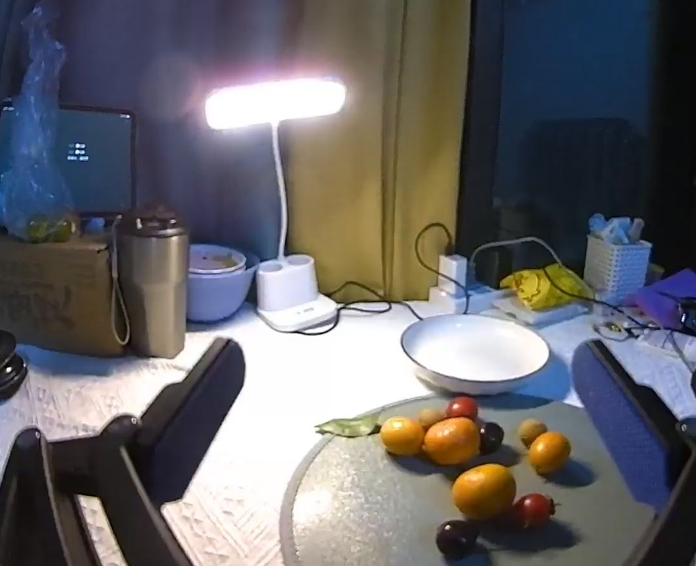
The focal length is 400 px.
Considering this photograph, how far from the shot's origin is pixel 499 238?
706 mm

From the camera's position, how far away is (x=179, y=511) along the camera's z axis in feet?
0.752

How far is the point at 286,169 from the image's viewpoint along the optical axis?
1.820 feet

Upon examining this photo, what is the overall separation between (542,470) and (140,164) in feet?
2.078

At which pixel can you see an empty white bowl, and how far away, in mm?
[475,351], 468 mm

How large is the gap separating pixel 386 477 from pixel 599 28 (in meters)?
0.992

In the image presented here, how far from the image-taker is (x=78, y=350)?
38.2 centimetres

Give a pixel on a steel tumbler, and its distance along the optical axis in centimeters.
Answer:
[152,283], 38.2 centimeters

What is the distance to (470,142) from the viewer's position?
62.5cm

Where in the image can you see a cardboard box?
[39,293]

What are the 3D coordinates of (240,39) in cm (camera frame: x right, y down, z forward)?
(-17.1, -34.5, 48.0)

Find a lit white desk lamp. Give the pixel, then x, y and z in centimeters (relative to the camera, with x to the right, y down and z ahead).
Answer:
(296, 297), at (-7.5, 2.1, 56.4)

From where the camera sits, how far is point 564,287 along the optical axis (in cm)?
54.5

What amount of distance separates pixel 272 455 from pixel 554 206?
726 millimetres

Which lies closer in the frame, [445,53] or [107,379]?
[107,379]

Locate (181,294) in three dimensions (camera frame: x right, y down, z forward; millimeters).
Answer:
(-189, 17, 417)

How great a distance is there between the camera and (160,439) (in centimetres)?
7.2

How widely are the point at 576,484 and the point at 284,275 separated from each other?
0.437 meters

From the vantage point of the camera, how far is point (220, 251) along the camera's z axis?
0.581 metres

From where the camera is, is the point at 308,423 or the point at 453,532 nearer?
the point at 453,532

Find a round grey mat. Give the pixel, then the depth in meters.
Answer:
[357, 536], 0.225 meters
